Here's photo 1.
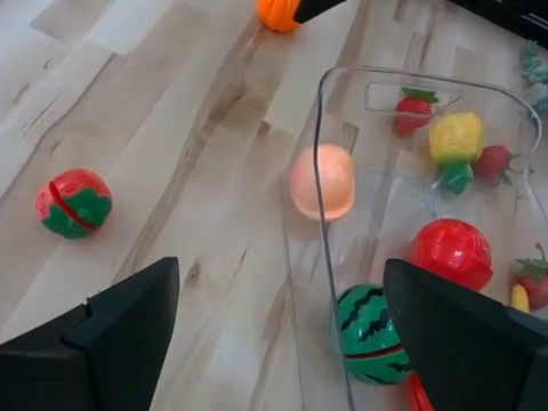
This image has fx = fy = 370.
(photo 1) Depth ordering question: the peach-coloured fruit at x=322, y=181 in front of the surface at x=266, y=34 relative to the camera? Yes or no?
yes
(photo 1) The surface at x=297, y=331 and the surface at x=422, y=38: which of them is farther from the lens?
the surface at x=422, y=38
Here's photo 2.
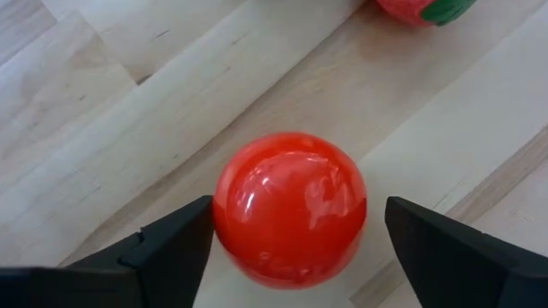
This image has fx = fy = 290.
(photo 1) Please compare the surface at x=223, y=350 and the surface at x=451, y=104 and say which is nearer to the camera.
the surface at x=223, y=350
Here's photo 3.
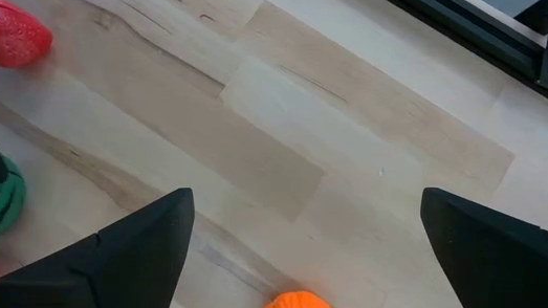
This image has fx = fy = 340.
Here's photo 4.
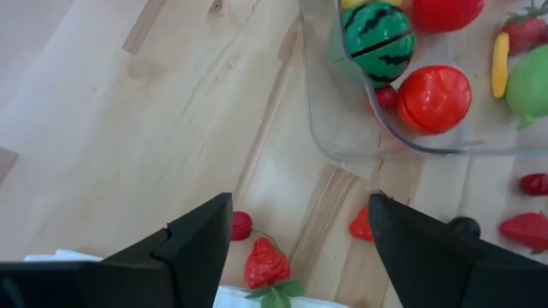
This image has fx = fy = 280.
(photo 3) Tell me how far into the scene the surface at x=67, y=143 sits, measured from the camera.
9.9 inches
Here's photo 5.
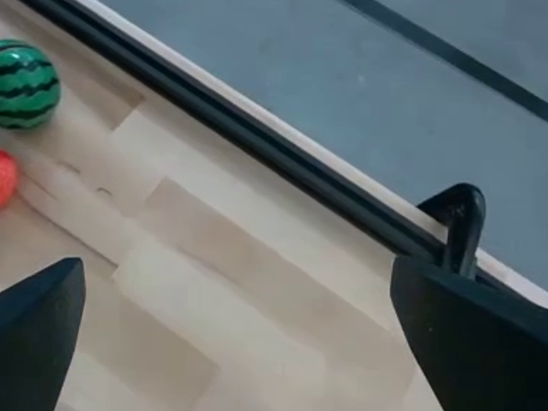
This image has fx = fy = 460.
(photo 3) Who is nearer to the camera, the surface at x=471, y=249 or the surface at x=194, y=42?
the surface at x=471, y=249
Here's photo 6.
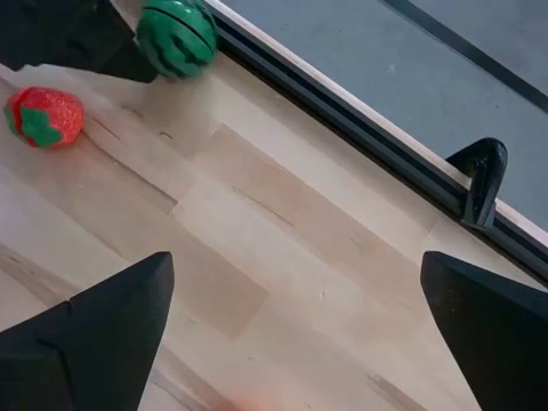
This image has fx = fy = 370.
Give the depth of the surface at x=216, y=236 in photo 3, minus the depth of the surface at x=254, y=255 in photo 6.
-1.6 inches
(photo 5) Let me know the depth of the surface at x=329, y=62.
59.7 inches
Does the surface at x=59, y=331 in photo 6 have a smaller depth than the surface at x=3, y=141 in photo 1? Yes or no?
yes
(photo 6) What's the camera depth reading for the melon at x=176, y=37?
10.4 inches
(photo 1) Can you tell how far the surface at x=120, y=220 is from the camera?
10.3 inches
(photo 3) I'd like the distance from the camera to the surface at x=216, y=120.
9.9 inches
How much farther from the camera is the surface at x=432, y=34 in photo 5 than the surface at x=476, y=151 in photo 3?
55.6 inches
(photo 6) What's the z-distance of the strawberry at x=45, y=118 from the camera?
9.9 inches
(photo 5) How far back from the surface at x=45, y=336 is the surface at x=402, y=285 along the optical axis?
1.4 inches
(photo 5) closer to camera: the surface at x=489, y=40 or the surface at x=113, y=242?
the surface at x=113, y=242
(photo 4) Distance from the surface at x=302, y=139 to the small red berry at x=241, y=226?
3.3 inches
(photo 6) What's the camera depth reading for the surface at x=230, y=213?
11.4 inches
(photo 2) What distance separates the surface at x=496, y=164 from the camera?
5.2 inches
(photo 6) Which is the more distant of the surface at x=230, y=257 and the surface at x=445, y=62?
the surface at x=445, y=62
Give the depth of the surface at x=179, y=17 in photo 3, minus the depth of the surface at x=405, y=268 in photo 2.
6.8 inches
